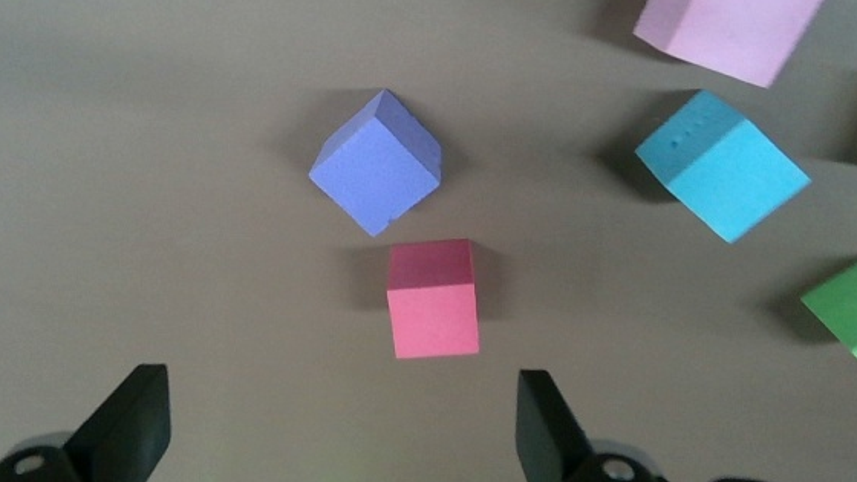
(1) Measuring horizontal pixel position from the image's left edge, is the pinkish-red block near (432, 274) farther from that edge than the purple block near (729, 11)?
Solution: no
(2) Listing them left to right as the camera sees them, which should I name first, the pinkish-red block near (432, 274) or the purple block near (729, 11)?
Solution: the pinkish-red block
